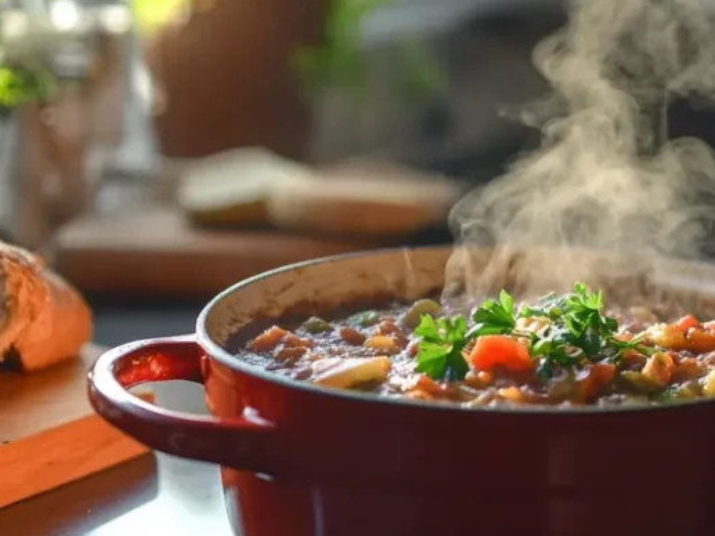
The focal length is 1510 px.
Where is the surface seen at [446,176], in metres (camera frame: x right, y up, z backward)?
(0.13, 0.14, -2.22)

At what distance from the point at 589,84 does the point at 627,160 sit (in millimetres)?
110

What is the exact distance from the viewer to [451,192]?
1.84 metres

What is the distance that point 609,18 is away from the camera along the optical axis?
8.35ft

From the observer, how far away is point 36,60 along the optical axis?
158 centimetres

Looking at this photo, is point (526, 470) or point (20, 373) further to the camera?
point (20, 373)

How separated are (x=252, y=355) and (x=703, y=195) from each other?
1.26 meters

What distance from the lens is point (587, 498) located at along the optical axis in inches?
27.6

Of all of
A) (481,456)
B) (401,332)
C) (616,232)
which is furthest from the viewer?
(616,232)

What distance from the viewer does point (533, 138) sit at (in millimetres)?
2535

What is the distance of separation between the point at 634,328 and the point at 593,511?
304 mm

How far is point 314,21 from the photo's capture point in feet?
7.00

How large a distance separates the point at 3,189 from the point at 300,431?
0.97 metres

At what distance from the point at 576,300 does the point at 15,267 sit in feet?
1.42

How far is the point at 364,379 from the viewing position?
84 centimetres

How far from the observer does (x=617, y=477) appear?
2.30ft

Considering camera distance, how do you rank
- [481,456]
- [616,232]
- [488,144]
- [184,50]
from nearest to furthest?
[481,456], [616,232], [184,50], [488,144]

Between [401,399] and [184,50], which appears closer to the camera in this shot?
[401,399]

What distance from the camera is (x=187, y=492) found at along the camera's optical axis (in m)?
1.05

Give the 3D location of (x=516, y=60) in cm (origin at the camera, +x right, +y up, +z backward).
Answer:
(28, 36, -262)

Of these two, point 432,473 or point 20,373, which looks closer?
point 432,473

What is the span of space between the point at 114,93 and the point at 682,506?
4.05 ft

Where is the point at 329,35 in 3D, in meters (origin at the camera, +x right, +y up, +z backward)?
(-0.04, 0.34, -2.17)
